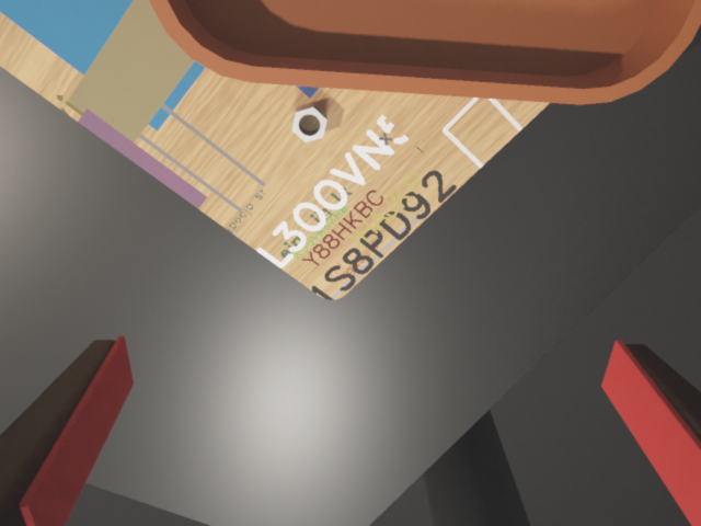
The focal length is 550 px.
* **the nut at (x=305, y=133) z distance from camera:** 28.2 cm.
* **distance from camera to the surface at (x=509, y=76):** 26.6 cm.
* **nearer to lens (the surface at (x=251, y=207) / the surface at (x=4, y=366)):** The surface at (x=251, y=207).
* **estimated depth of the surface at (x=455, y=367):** 37.3 cm.
